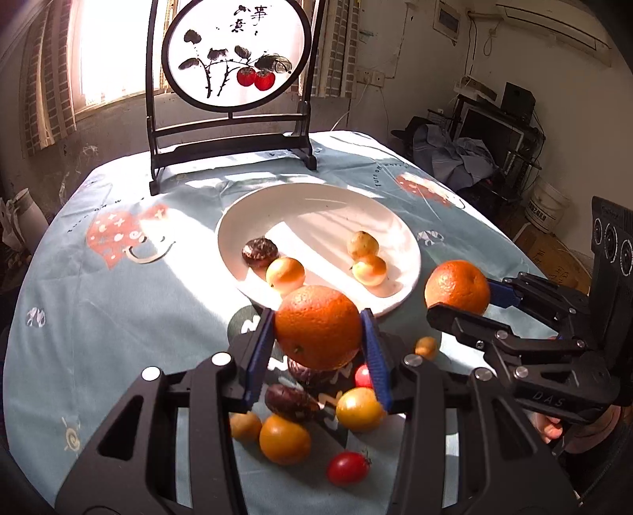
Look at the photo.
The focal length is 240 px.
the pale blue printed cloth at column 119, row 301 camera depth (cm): 20.7
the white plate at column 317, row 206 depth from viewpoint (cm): 38.3
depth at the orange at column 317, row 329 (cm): 9.9
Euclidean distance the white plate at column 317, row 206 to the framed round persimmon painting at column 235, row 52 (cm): 35.9
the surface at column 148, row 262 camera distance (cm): 25.9
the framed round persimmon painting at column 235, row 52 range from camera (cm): 33.8
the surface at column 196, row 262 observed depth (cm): 27.3
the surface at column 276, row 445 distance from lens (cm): 12.6
